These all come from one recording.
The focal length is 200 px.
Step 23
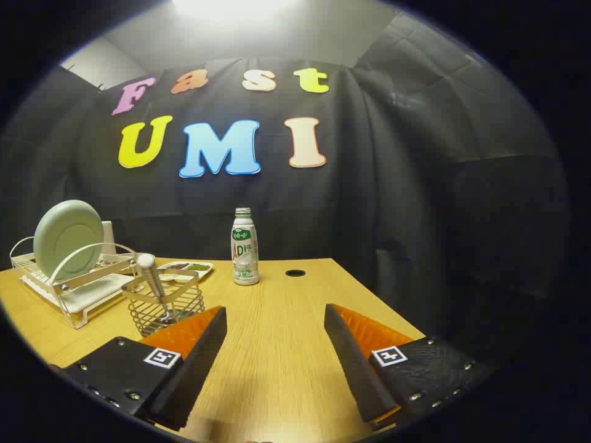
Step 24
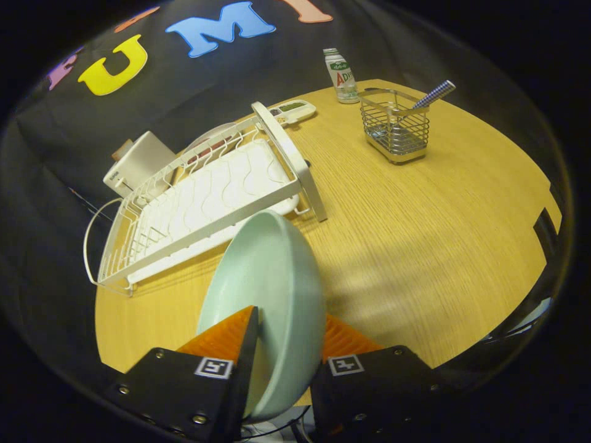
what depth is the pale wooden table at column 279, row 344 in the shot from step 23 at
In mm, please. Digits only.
188

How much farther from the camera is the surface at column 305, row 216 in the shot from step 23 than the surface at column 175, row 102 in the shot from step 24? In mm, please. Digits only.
330

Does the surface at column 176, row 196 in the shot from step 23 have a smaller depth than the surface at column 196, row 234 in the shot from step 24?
nope

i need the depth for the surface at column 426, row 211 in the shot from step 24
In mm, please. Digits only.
193

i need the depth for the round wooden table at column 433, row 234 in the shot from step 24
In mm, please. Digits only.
174

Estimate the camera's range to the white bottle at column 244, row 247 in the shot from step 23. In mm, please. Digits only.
437

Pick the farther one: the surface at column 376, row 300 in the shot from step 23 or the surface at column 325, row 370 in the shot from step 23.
surface at column 376, row 300 in the shot from step 23

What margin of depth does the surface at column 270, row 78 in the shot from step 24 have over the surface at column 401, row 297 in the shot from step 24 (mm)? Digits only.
431

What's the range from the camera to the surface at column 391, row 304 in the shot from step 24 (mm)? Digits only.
149

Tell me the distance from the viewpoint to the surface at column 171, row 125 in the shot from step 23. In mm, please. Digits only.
752

